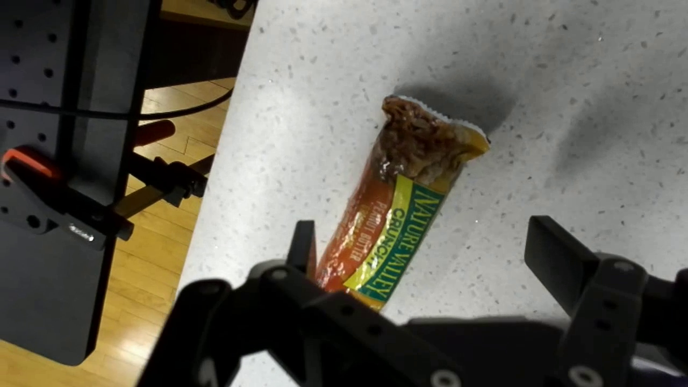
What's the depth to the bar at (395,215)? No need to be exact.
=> 7 inches
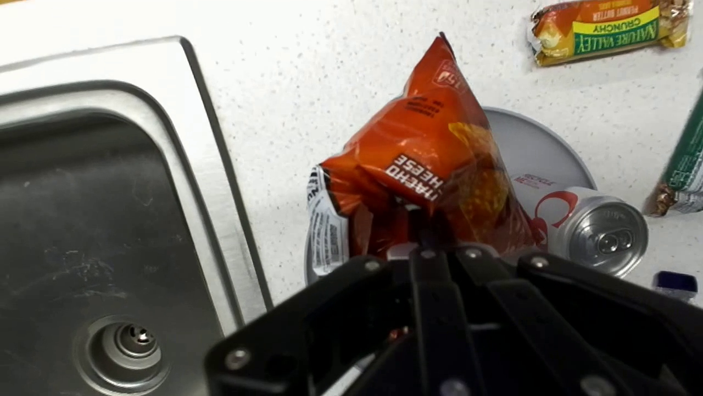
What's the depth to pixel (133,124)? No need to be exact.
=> 13 inches
